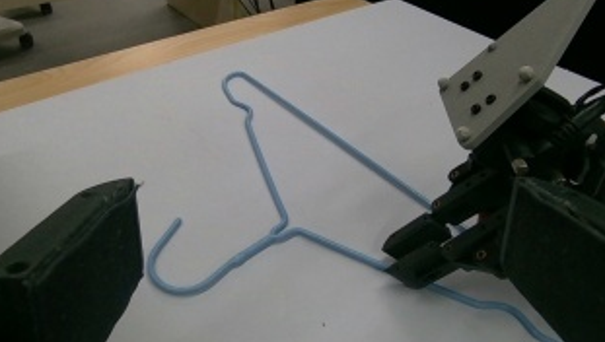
Query: does the camera sit more than 20 centimetres from the surface at (16, 193)
(yes/no)
Result: Yes.
Query: the surface at (220, 136) vs the surface at (325, 286), which is further away
Result: The surface at (220, 136).
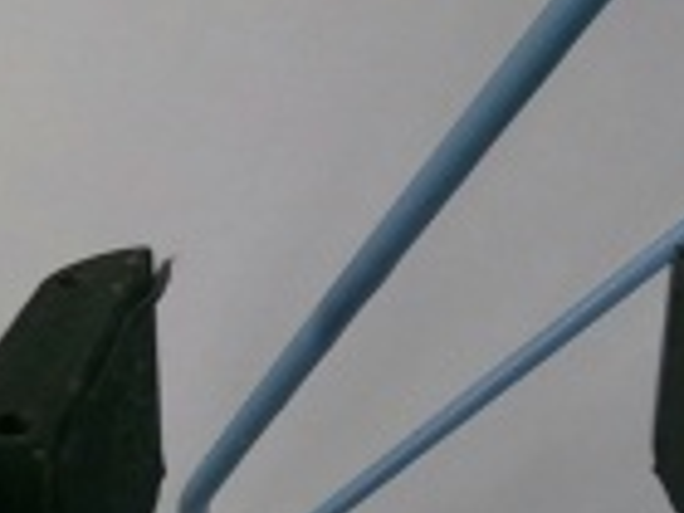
Query: does the camera sit more than 10 centimetres from the surface at (271, 461)
(yes/no)
Result: Yes.
Query: the surface at (632, 403) vs the surface at (363, 217), which is further away
Result: The surface at (363, 217).
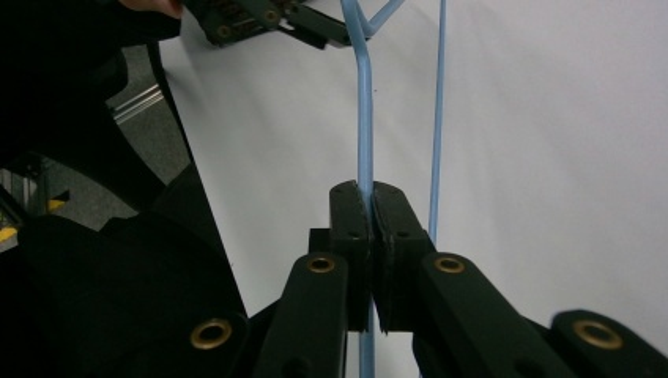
Query: does the camera sit more than 12 centimetres from the surface at (136, 289)
(yes/no)
Result: Yes.
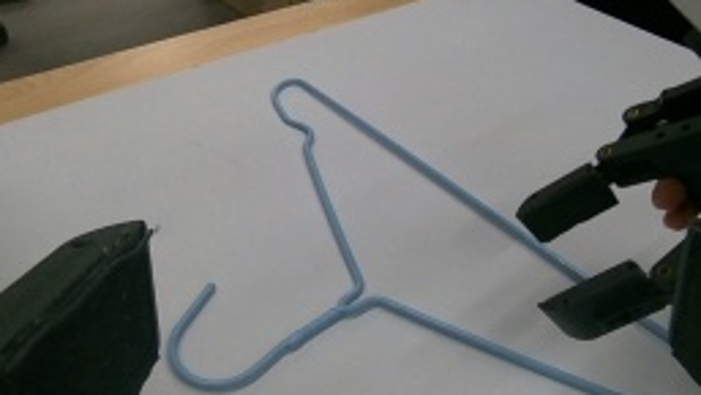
Query: does the camera sit more than 21 centimetres from the surface at (454, 358)
(yes/no)
Result: Yes.
